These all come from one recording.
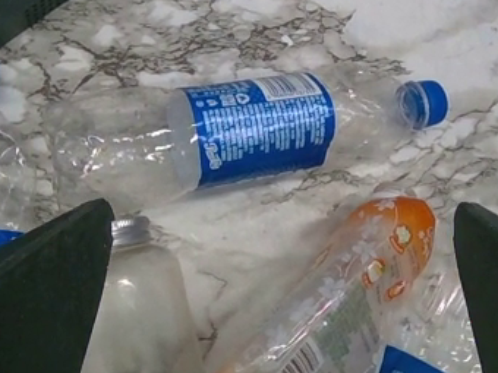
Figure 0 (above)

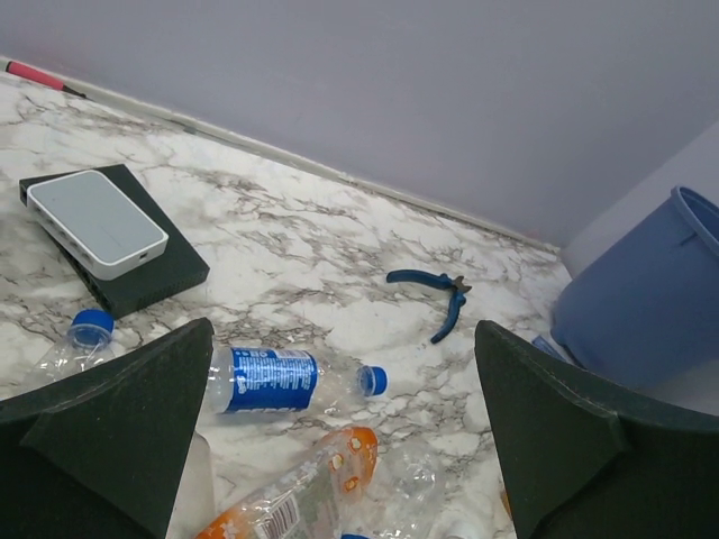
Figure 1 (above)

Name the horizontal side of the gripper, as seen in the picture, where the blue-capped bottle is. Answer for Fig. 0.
Left
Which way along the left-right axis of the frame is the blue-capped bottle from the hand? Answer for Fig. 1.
Left
